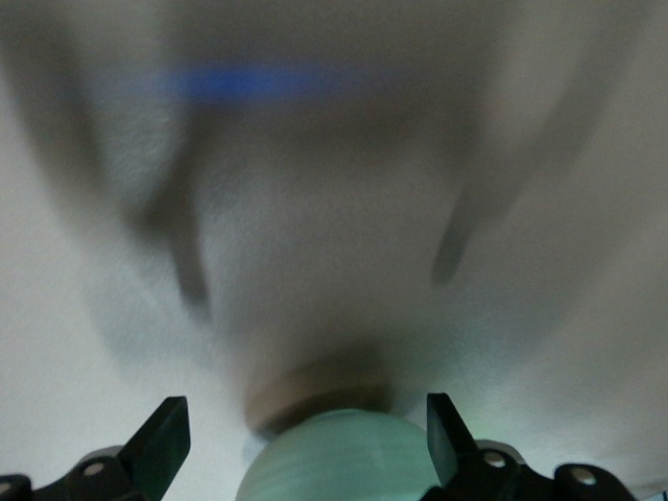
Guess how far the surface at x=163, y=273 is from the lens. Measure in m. 0.142 metres
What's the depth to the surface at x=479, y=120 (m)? 0.120 metres
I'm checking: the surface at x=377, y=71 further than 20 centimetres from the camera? no
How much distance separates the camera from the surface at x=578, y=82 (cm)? 11.7 centimetres
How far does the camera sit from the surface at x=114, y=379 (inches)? 7.1 inches
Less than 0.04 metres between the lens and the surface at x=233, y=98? no
